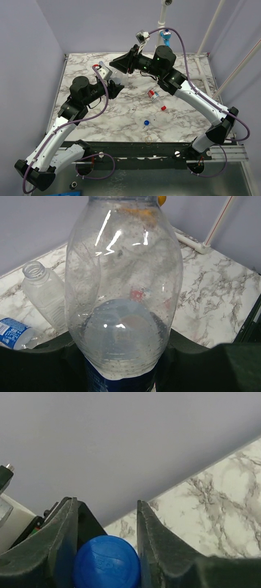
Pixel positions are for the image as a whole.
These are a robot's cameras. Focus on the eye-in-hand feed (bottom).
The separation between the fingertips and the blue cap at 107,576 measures 4.5 cm.
